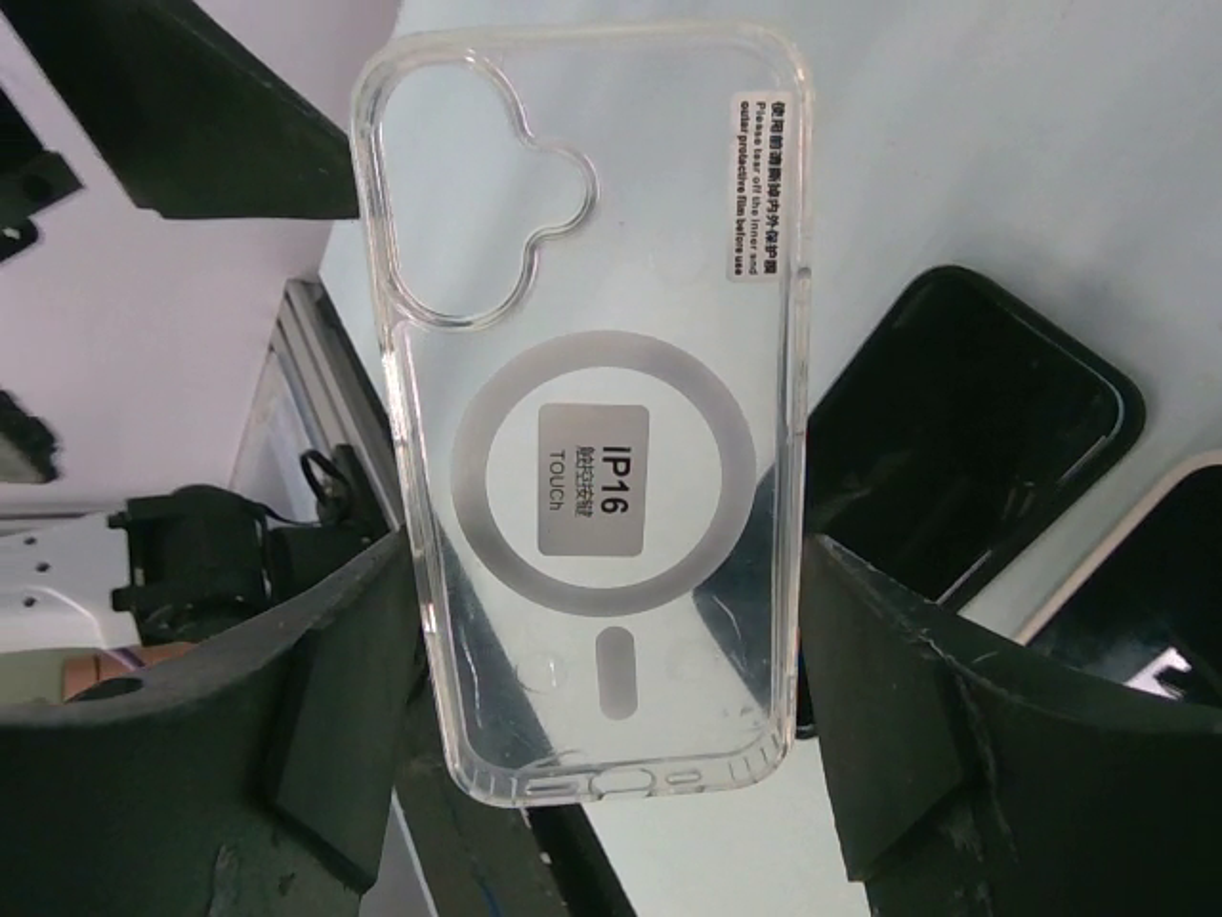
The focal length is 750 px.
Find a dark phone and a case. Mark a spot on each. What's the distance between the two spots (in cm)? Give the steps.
Dark phone: at (974, 419), depth ≈ 21.1 cm
Case: at (596, 363), depth ≈ 13.6 cm
Offset across the image ≈ 10.5 cm
Depth offset = 21.1 - 13.6 = 7.5 cm
Total distance = sqrt(offset across the image^2 + depth offset^2) = sqrt(10.5^2 + 7.5^2) = 12.9 cm
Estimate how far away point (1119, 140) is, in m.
0.195
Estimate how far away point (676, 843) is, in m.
0.304
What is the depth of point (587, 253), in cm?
13.0
